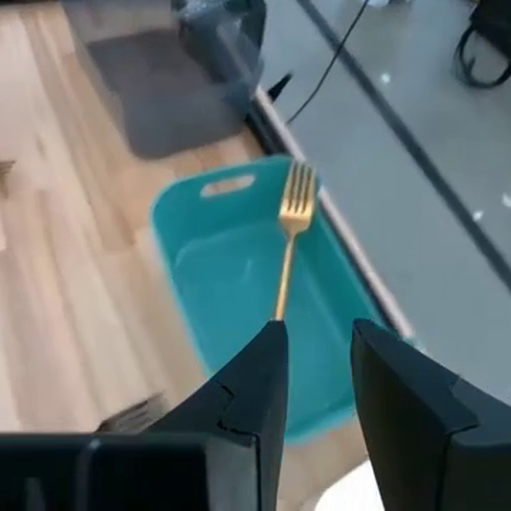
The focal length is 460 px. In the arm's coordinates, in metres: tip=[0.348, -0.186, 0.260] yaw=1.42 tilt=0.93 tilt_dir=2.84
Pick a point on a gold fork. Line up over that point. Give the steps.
Gold fork: at (298, 200)
Going straight down, the gripper lands at: (222, 474)
Gap right in the image ≈ 0.043 m
Gap up in the image ≈ 0.202 m
Image right, in the arm's axes = (cos(yaw), sin(yaw)) = (cos(1.42), sin(1.42)) = (0.150, 0.989)
Image up, in the arm's axes = (-sin(yaw), cos(yaw)) = (-0.989, 0.150)
Move = gap right · image right + gap up · image up = 0.043 · (0.150, 0.989) + 0.202 · (-0.989, 0.150) = (-0.193, 0.073) m
New position = tip + move = (0.348, -0.186) + (-0.193, 0.073) = (0.155, -0.113) m
Distance to move = √((-0.193)² + 0.073²) = 0.206 m
Already lined up (within 0.02 m)? 0.206 ≥ 0.02, so no
